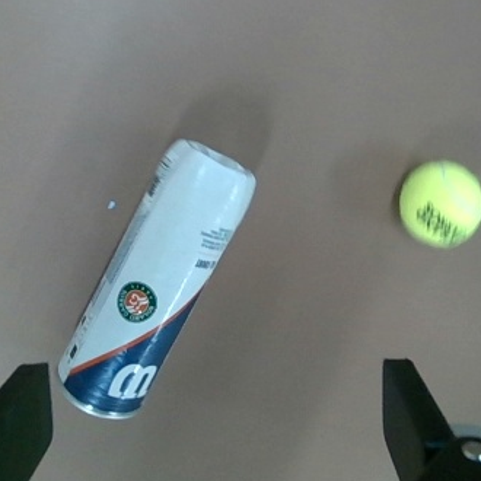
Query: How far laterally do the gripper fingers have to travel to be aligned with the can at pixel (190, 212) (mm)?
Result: 33 mm to the left.
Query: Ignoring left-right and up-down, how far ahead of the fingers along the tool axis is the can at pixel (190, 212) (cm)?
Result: 24.2 cm.
